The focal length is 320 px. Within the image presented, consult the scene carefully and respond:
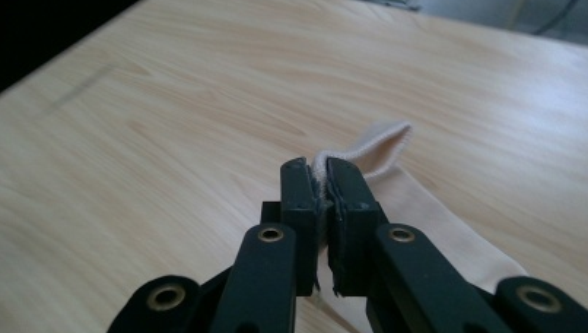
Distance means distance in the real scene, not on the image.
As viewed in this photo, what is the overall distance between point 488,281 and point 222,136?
7.77 inches

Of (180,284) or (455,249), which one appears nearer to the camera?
(180,284)

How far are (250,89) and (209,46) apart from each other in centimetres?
8.8

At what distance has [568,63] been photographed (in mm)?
252

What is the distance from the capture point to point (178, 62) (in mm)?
316

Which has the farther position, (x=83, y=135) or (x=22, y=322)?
(x=83, y=135)

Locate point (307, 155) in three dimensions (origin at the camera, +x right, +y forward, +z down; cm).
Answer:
(0.9, 23.0, -0.8)

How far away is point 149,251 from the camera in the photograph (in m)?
0.201

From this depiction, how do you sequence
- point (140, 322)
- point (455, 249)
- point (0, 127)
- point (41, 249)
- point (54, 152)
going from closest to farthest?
point (140, 322) < point (455, 249) < point (41, 249) < point (54, 152) < point (0, 127)

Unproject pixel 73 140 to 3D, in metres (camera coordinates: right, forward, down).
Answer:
(-0.189, 0.269, -0.022)

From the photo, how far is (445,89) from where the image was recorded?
25.1 cm

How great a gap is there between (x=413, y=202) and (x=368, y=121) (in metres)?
0.074

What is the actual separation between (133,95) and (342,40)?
204mm

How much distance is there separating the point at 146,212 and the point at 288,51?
19.1 cm

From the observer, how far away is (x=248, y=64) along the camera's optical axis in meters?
0.299

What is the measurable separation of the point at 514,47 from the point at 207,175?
10.86 inches

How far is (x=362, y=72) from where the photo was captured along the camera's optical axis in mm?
274

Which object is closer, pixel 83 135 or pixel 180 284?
pixel 180 284

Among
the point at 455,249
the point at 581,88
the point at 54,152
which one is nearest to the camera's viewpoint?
the point at 455,249

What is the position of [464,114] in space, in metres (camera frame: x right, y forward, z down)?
(0.126, 0.234, -0.038)

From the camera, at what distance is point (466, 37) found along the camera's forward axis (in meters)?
0.285

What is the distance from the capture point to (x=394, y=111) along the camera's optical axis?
24.4 centimetres

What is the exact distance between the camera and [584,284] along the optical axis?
162 millimetres
